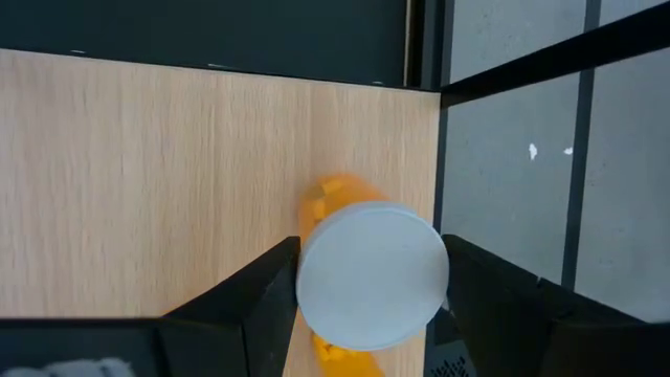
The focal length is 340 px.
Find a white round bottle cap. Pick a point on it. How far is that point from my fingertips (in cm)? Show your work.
Where the fingertips would meet: pixel (369, 247), depth ≈ 10.9 cm
White round bottle cap: pixel (373, 272), depth ≈ 9.5 cm
Forward = object depth - fingertip depth = 9.5 - 10.9 = -1.4 cm
Right of the fingertips ≈ 0.0 cm
Down from the fingertips ≈ 0.5 cm
Total distance = √(forward² + right² + down²) = √((-1.4)² + 0.0² + 0.5²) = 1.5 cm
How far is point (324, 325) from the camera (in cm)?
9.8
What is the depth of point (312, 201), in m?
0.152
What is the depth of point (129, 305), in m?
0.145
